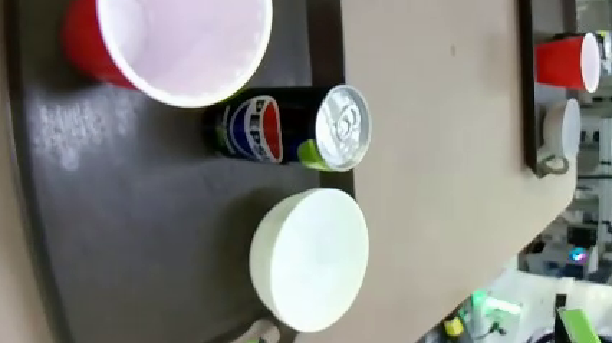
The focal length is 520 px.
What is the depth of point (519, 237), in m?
0.896
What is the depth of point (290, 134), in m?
0.311
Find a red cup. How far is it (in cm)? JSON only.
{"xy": [568, 62], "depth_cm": 85.7}
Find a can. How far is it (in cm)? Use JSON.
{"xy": [309, 127], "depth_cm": 30.2}
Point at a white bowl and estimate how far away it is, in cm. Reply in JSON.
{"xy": [309, 250], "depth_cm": 39.8}
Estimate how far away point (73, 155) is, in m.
0.295
